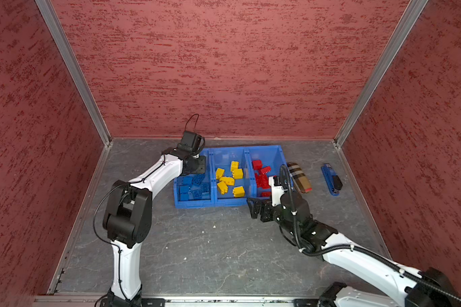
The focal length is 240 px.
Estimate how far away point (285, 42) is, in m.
0.883
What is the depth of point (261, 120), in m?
1.164
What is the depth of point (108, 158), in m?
1.182
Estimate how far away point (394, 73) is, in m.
0.901
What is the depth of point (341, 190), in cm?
102.0
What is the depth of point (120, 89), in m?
1.047
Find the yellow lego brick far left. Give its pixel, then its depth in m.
(228, 181), 1.052 m
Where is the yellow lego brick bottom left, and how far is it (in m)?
(239, 191), 1.008 m
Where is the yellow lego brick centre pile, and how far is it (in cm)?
(237, 173), 106.5 cm
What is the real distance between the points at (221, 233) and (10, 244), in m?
0.653
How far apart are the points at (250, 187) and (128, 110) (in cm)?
67.2
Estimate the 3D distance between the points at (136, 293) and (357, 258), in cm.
55.6
